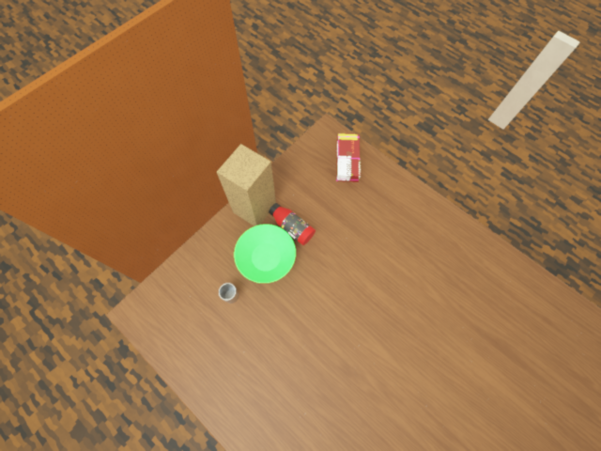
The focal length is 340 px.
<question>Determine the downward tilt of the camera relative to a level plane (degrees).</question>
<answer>68</answer>
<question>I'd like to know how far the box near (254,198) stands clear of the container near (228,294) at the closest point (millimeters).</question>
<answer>146</answer>
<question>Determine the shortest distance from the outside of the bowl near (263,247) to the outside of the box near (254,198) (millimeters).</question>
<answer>8</answer>
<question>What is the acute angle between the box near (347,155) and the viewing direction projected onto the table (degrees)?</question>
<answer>1</answer>
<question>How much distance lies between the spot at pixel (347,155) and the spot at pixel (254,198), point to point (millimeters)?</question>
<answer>287</answer>
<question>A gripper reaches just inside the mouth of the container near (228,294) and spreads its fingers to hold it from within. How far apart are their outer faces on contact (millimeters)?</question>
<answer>31</answer>
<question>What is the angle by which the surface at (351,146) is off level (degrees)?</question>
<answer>0</answer>
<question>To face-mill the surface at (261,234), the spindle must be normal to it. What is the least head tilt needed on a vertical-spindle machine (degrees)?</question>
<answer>43</answer>
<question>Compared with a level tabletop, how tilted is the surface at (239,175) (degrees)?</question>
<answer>0</answer>
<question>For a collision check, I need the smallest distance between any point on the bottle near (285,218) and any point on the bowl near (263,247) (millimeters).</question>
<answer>7</answer>
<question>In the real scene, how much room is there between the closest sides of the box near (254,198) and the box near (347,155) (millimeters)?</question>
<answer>159</answer>
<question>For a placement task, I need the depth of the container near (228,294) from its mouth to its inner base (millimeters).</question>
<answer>49</answer>
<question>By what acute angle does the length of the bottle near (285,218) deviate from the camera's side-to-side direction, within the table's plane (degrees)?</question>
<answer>41</answer>
